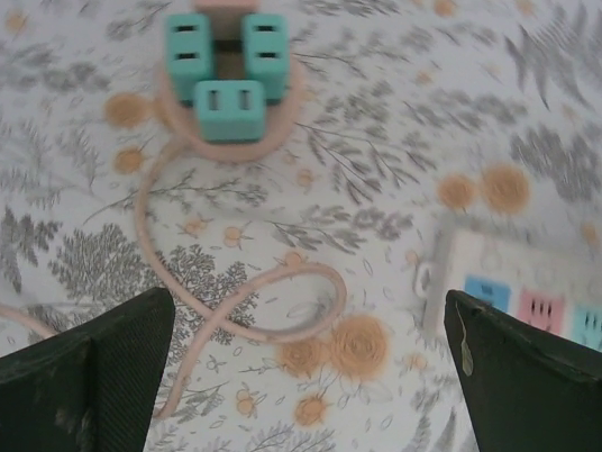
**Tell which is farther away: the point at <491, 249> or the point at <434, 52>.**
the point at <434, 52>

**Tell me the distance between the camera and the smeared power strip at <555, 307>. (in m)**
0.307 m

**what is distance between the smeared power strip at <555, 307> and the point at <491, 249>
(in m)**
0.061 m

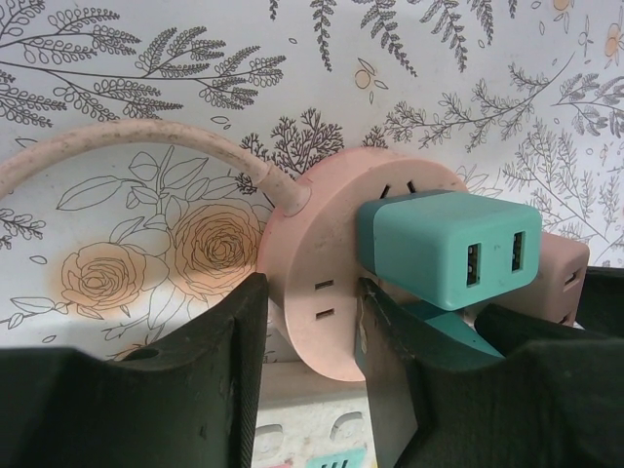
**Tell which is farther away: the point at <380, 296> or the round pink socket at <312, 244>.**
the round pink socket at <312, 244>

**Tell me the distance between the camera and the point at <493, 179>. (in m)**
0.212 m

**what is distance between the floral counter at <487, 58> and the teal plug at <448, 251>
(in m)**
0.130 m

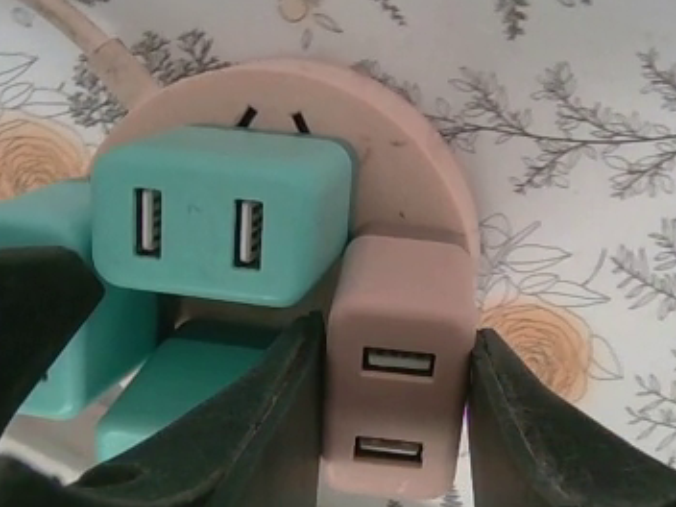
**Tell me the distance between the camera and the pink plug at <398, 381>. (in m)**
0.130 m

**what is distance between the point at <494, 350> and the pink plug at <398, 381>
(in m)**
0.017 m

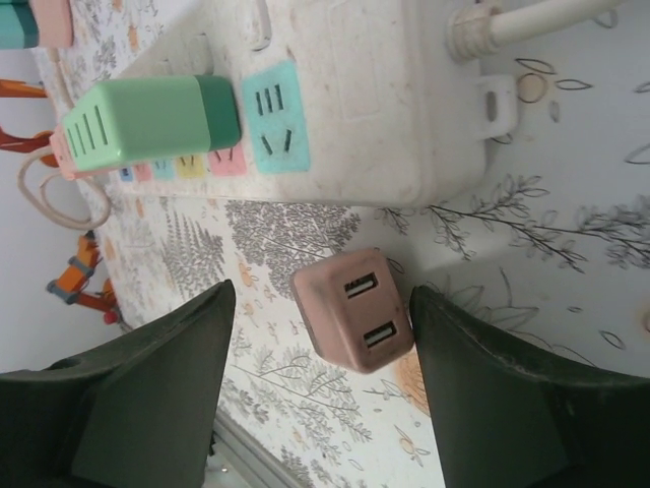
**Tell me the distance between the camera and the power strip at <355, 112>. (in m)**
0.106 m

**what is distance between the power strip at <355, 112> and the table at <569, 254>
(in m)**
0.068 m

